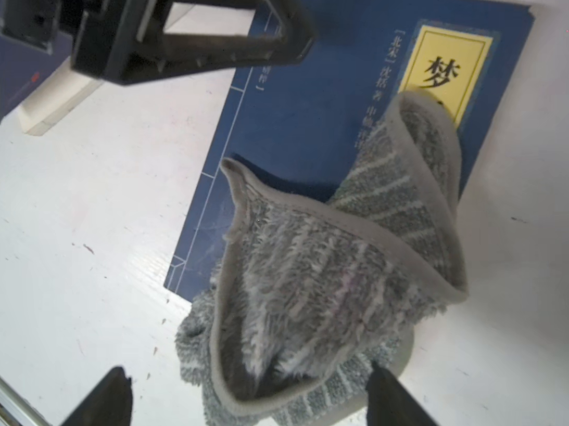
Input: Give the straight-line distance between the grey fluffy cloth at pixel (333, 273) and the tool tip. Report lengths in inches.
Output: 2.4
